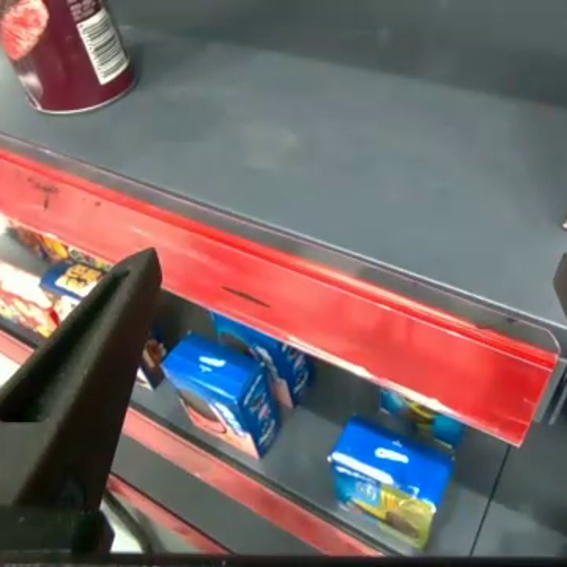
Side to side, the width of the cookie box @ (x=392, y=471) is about 0.099 m.
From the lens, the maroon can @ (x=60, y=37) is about 0.272 m away.
